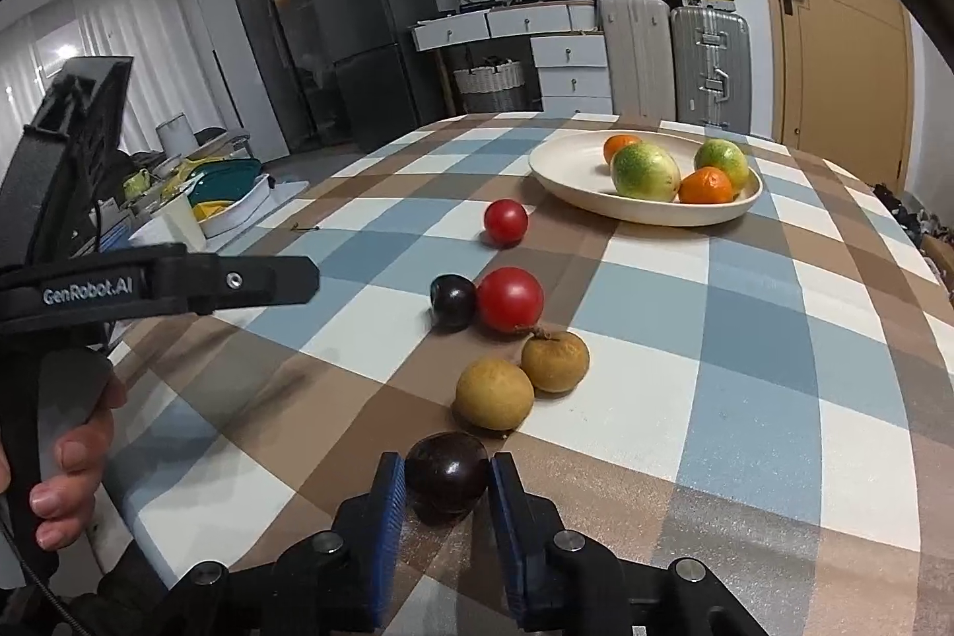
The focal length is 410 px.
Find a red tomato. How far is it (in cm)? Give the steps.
Pixel: (508, 295)
Edge pixels: (477, 299), (543, 299)
Size in pixels = 543 - 477 = 66 px
Real size ≈ 3.0 cm
Distance = focal length * real size / size in pixels = 410 * 3.0 / 66 = 18.6 cm
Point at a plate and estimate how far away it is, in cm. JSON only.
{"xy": [570, 167], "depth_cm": 32.1}
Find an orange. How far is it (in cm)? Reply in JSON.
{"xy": [710, 185], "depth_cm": 20.8}
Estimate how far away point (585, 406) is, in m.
0.15
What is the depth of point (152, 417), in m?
0.21
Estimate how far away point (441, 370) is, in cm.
18.6
